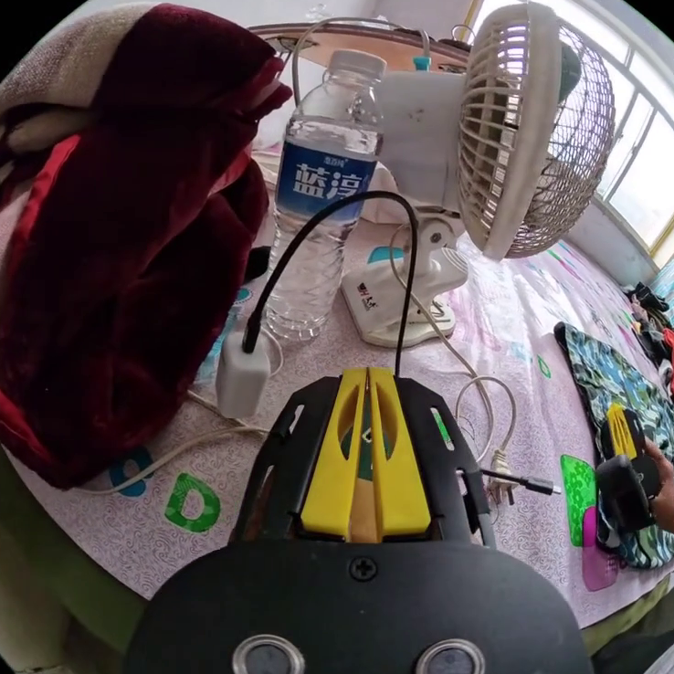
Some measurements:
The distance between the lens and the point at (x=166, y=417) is 16.2 cm.
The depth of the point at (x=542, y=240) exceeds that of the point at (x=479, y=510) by 7.0 cm.
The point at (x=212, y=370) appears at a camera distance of 21.1 cm.
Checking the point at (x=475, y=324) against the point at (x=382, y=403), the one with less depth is the point at (x=382, y=403).
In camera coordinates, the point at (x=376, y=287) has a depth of 27.7 cm.
